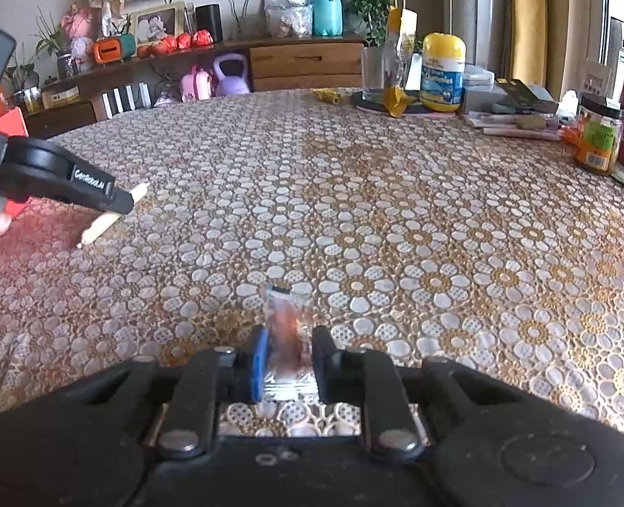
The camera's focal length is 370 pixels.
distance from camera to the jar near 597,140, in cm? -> 31.2 centimetres.
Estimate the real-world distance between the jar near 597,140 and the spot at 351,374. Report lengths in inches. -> 16.2 inches.
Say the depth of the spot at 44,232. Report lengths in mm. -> 275 millimetres.
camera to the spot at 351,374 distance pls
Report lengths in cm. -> 9.7 centimetres.
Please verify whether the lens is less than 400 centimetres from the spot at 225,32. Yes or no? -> Yes.
